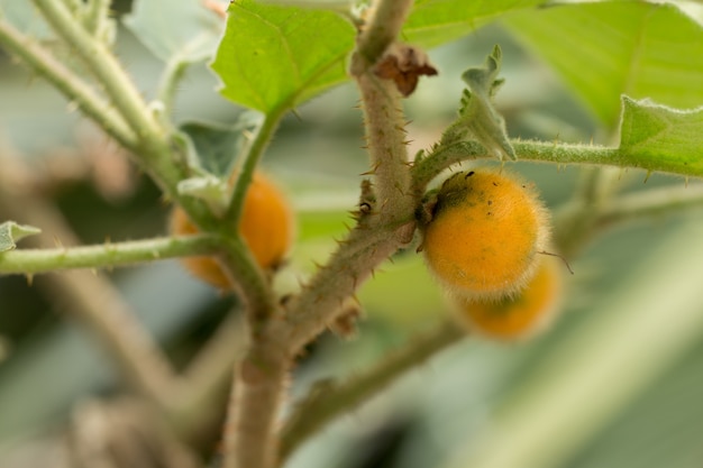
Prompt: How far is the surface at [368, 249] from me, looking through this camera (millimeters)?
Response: 273 millimeters

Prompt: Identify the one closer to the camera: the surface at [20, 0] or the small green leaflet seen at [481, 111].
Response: the small green leaflet seen at [481, 111]

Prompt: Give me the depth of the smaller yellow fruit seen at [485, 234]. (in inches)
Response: 10.5 inches

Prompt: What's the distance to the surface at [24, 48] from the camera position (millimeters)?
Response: 319 millimeters

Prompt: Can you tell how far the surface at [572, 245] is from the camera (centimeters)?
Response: 37.1 centimeters

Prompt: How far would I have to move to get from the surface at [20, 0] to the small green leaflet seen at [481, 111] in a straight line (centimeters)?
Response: 15.9 centimeters

